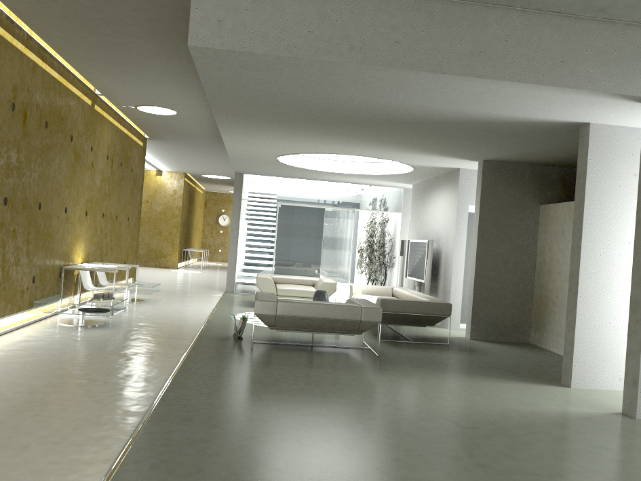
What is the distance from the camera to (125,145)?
11580 millimetres

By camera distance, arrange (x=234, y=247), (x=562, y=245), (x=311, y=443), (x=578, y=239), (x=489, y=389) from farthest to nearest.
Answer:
(x=234, y=247) > (x=562, y=245) > (x=578, y=239) > (x=489, y=389) > (x=311, y=443)

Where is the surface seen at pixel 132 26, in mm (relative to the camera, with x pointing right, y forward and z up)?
(-1893, 6083, 2160)

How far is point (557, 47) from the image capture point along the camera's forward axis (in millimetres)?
4917

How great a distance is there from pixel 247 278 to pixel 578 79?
974cm

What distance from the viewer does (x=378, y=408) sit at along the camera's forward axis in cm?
474

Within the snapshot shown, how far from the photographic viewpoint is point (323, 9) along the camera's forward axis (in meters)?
4.72

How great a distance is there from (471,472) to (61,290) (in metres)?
6.61

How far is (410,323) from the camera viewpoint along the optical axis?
840 centimetres

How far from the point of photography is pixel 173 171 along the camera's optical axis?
20.4 meters

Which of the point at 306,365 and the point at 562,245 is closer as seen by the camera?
the point at 306,365

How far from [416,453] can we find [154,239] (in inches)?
702

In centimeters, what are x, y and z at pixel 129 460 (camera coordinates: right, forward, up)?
(-104, 331, -120)

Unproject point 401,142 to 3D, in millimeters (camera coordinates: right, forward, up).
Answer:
(1092, 8039, 1318)

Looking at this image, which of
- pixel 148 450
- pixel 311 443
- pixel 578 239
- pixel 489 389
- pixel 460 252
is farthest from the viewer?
pixel 460 252

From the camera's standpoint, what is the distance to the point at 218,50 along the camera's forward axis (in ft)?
15.4

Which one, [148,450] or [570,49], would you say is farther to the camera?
[570,49]

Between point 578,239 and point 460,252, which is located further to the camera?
point 460,252

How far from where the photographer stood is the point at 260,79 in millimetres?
5447

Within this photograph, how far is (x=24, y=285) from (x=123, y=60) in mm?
2940

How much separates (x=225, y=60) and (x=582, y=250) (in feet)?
12.9

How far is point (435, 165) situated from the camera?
10.0 meters

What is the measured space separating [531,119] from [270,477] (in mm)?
4537
